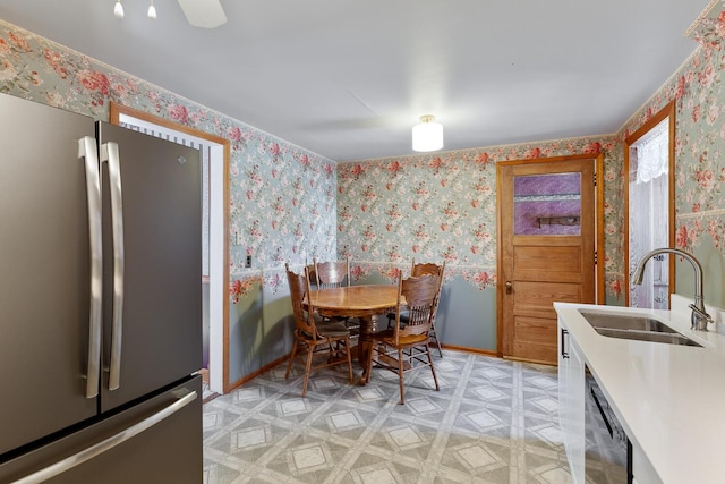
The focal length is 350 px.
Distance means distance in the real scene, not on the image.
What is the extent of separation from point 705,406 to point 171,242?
1779 mm

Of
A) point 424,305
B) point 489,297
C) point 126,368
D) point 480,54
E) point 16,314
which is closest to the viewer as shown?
point 16,314

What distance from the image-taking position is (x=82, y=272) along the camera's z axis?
110cm

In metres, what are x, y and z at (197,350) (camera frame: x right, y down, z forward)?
(-0.71, 0.47, 1.53)

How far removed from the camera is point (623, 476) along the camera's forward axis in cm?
97

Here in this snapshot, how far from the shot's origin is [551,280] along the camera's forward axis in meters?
3.53

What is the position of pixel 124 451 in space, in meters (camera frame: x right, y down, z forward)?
(-0.81, 0.71, 1.20)

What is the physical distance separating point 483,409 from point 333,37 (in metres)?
2.62

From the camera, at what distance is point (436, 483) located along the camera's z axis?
1851 mm

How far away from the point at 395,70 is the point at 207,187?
7.00 feet

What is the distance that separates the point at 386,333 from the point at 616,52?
7.94 ft

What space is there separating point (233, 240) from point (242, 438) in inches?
57.6

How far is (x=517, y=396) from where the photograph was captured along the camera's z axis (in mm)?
2844

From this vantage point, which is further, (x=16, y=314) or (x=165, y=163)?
(x=165, y=163)

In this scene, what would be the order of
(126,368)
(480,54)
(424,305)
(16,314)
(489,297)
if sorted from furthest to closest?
(489,297) → (424,305) → (480,54) → (126,368) → (16,314)

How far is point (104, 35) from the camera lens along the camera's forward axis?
5.55 ft

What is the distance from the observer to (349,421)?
2.47 m

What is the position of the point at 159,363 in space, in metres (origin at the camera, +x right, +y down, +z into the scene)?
(-0.78, 0.46, 1.35)

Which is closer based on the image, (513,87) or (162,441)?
(162,441)

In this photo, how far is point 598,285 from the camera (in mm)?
3359

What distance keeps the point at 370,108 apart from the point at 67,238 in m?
2.07

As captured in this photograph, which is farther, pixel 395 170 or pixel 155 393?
pixel 395 170

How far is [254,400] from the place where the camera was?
9.07 feet
